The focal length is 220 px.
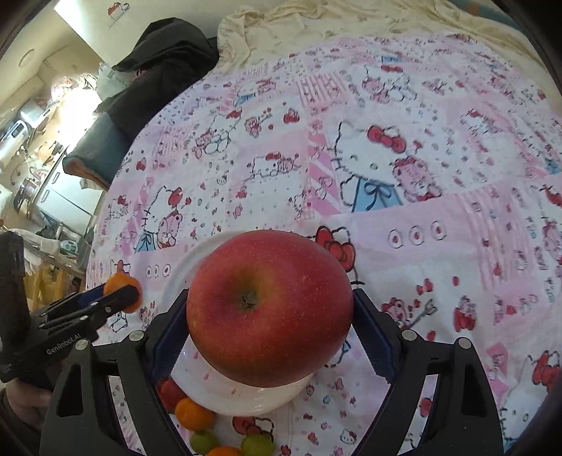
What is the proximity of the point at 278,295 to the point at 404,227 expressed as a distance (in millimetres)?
152

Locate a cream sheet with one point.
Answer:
[351, 21]

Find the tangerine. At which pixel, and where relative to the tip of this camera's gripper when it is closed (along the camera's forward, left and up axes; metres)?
(121, 280), offset (0.049, 0.155, -0.012)

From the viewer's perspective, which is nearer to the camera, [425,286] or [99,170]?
[425,286]

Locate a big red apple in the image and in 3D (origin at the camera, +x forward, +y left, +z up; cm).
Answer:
(269, 307), at (7.9, 0.1, -2.8)

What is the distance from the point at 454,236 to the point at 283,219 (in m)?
0.178

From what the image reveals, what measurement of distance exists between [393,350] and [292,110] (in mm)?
351

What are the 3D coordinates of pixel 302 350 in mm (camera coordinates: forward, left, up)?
(75, -12, -45)

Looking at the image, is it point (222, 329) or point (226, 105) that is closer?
point (222, 329)

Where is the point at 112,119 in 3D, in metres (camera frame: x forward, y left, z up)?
(0.416, 0.445, 0.319)

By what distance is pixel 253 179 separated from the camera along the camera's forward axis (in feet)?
0.923

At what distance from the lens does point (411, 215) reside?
0.565 feet

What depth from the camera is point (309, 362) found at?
0.077 metres

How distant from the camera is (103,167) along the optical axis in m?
0.402

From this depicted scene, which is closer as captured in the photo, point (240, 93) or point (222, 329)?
point (222, 329)

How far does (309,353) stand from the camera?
0.076 meters

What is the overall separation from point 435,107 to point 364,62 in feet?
0.634

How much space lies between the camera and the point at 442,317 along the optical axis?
0.420ft

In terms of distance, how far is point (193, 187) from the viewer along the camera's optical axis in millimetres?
324

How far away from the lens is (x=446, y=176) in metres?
0.167
